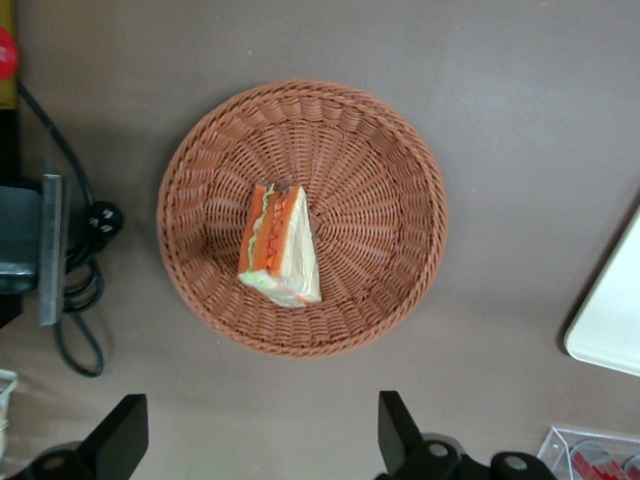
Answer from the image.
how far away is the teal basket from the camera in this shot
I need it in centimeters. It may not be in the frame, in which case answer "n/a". n/a
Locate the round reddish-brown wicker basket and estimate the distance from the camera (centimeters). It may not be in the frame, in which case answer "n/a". column 390, row 145, 40.2 cm
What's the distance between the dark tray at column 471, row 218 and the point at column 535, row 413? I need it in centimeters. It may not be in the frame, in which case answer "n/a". n/a
